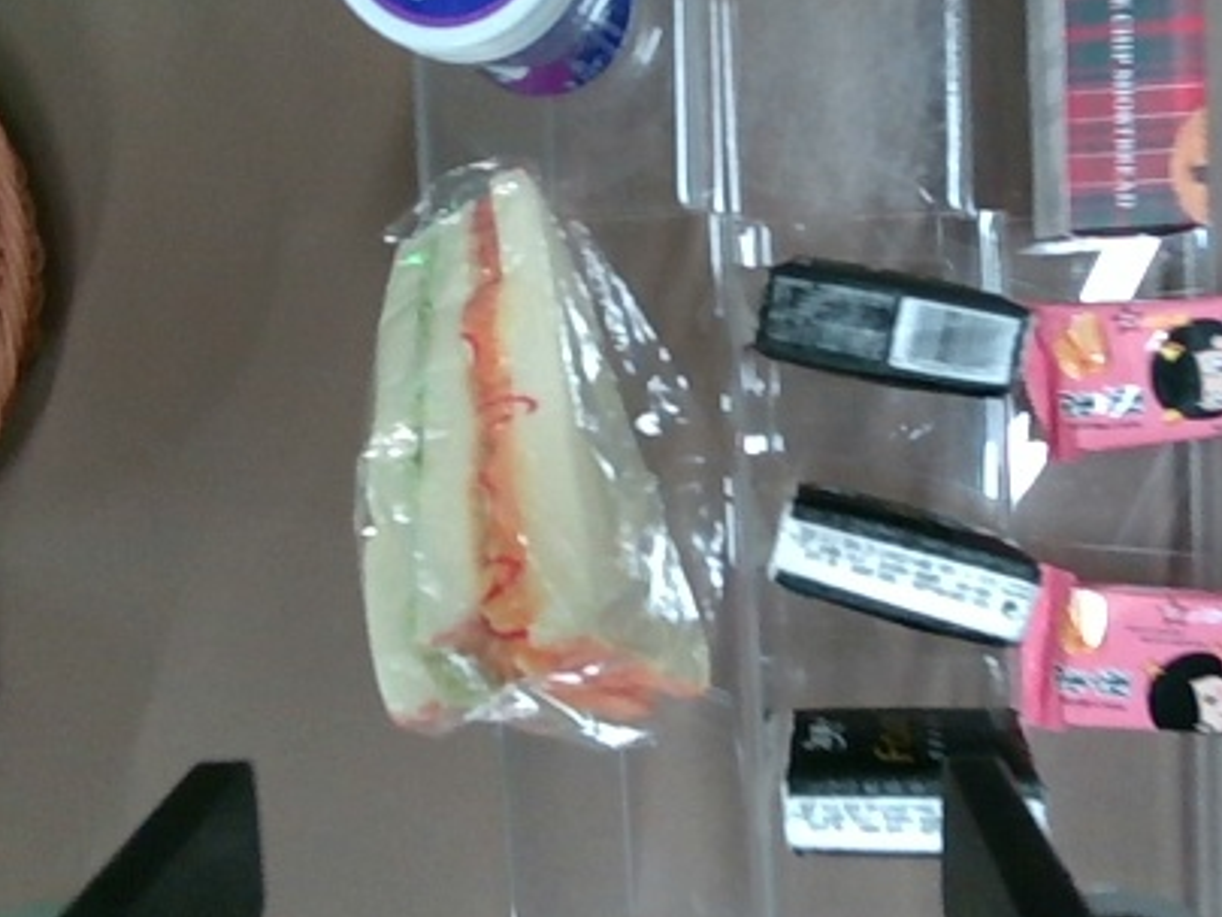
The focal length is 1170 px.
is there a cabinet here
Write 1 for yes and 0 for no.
0
